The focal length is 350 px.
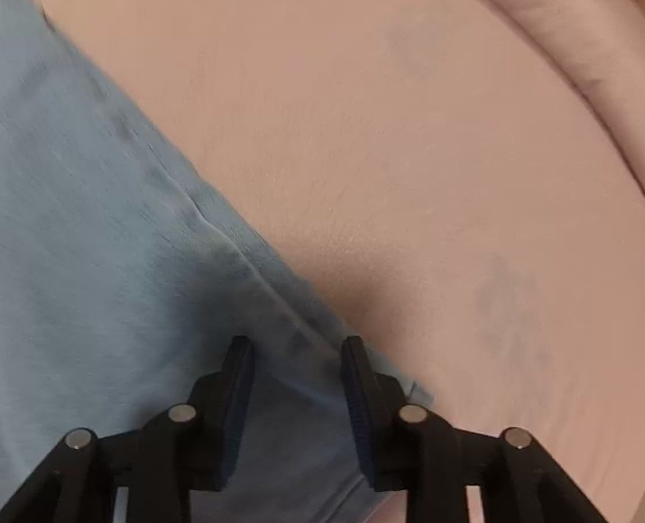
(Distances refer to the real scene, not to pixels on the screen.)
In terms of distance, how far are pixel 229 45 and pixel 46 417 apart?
0.189 metres

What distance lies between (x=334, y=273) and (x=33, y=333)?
0.399 ft

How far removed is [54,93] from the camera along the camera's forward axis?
0.112m

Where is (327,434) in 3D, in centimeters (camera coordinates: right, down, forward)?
(0.2, 6.4, 12.1)

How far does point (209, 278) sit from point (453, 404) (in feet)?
0.387

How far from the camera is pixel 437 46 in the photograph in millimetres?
200

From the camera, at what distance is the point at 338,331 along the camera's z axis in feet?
0.425

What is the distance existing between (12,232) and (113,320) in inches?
2.32

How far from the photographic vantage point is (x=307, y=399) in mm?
122

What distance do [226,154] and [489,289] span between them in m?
0.139

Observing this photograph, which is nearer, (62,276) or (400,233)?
(62,276)

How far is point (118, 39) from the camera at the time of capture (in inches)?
5.20

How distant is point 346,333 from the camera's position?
0.430ft

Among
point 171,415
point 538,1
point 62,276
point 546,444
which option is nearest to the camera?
point 171,415

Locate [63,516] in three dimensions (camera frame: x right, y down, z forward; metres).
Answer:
(-0.048, 0.049, 0.040)

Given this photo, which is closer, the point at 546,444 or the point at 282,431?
the point at 282,431

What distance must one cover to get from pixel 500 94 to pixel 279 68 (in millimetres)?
158

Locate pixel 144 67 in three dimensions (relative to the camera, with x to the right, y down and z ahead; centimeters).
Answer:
(-8.4, -9.3, 13.5)

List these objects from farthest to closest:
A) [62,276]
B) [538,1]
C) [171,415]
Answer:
1. [538,1]
2. [62,276]
3. [171,415]

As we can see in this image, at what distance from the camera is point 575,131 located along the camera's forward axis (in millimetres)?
232

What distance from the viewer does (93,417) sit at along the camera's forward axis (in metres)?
0.099

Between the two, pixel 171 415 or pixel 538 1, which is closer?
pixel 171 415

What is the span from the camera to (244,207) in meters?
0.135
